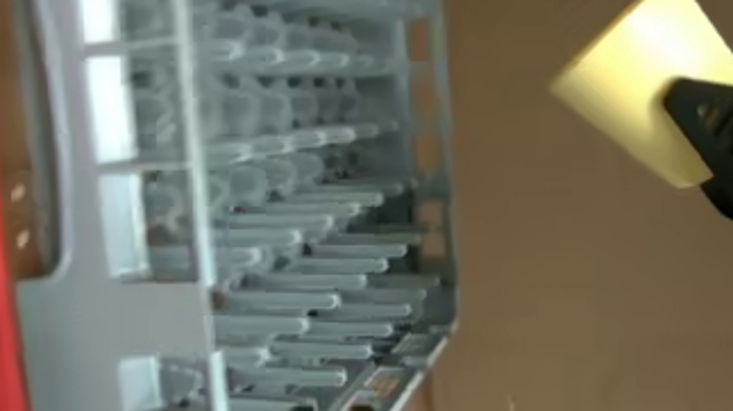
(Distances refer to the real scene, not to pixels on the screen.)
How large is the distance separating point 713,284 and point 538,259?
0.668ft

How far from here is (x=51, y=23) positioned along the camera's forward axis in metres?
0.313

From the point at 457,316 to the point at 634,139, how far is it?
429mm

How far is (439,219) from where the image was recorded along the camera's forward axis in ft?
2.488

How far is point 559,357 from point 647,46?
70.7cm

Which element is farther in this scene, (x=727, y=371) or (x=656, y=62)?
(x=727, y=371)

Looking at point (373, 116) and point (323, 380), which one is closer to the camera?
point (323, 380)

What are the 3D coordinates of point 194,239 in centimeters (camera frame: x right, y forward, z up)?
(-7.4, 31.3, -1.4)

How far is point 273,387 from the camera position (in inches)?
19.95

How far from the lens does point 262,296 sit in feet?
1.605

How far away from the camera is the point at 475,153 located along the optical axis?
0.968 metres

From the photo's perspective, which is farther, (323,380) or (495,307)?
(495,307)

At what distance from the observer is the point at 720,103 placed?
1.052ft

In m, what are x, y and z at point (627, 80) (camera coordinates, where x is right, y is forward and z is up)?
(0.118, 0.335, 0.057)

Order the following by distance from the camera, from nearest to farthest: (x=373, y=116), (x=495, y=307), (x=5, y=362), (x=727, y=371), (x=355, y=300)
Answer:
(x=5, y=362) → (x=355, y=300) → (x=373, y=116) → (x=727, y=371) → (x=495, y=307)

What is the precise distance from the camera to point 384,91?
2.355 ft

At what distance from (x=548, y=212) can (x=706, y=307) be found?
215 millimetres

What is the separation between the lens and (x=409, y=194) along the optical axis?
73.7cm

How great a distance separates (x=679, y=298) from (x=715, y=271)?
53 mm

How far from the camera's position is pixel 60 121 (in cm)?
31.8

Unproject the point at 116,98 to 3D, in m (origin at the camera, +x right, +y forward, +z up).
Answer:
(-0.110, 0.318, 0.047)

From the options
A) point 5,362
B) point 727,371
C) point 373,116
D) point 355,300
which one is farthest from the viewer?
point 727,371
